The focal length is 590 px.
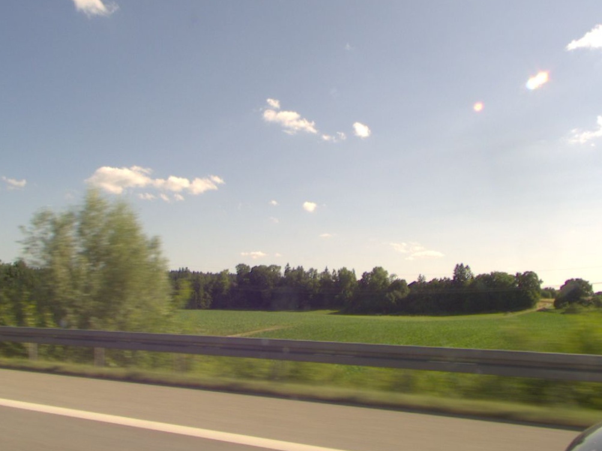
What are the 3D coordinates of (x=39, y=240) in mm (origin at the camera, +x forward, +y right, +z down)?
(18600, -8598, 434)

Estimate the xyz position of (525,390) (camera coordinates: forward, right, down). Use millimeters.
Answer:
(10724, 3963, 2846)

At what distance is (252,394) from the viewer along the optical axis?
8.22m

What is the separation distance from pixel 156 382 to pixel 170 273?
46.7 feet

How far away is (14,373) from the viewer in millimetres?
9846

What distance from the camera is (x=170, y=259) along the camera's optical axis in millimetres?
23392

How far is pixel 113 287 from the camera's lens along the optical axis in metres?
18.1

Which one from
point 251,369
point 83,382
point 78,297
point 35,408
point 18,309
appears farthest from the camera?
point 18,309

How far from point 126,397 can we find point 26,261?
12.5 metres

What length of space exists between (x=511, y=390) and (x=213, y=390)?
5.80m

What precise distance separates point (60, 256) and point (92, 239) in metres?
1.37

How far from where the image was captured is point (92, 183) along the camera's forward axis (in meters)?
19.9

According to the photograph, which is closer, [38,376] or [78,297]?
[38,376]

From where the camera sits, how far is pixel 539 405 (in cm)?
1024

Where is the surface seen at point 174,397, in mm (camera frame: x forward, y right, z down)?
(7924, -1783, 2301)

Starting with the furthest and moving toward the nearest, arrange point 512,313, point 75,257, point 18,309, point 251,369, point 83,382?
point 75,257
point 18,309
point 251,369
point 512,313
point 83,382

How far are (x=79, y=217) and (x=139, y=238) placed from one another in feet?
7.90

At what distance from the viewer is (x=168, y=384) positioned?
29.7 ft

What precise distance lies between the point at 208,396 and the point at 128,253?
36.3 ft

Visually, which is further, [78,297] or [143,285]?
[143,285]

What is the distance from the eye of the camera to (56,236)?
18.5 m

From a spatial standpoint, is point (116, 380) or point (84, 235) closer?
point (116, 380)

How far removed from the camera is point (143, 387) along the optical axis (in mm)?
8709
